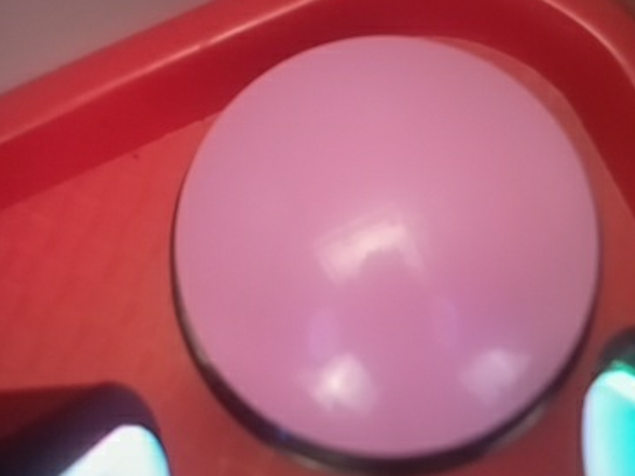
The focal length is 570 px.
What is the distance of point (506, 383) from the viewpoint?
3.50 inches

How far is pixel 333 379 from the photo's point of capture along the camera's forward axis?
91 millimetres

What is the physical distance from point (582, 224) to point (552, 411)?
0.156 ft

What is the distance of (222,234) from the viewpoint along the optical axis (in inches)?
3.84

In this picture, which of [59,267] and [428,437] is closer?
[428,437]

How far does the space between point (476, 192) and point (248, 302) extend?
42 mm

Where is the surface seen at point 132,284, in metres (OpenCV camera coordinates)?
(-0.042, 0.011, 0.135)

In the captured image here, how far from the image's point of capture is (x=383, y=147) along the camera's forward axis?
0.317 ft

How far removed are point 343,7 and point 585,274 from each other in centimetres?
8.2

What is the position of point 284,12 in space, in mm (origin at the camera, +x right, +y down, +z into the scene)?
(-8, -51, 129)

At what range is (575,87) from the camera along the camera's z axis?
5.03 inches

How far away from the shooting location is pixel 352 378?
9.1 cm

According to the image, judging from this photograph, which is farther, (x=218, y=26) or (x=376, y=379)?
(x=218, y=26)

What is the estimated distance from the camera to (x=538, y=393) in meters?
0.09

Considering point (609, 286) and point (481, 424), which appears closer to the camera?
point (481, 424)

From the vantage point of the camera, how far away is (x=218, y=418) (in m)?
0.13

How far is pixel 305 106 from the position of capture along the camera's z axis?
10.1 cm

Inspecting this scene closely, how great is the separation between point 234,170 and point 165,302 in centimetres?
4.7

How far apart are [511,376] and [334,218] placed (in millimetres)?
38

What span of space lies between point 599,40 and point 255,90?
0.253 ft

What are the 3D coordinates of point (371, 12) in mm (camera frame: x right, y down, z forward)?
(12, -53, 133)
